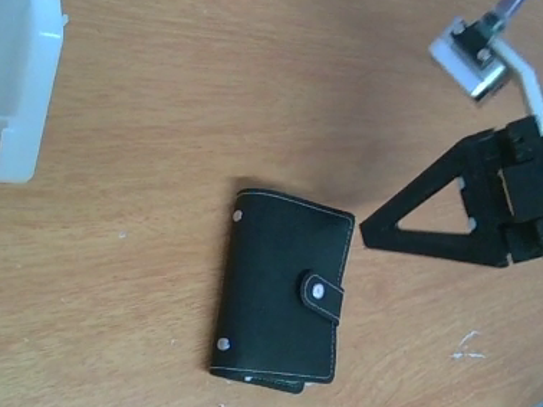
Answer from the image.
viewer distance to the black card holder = 32 cm
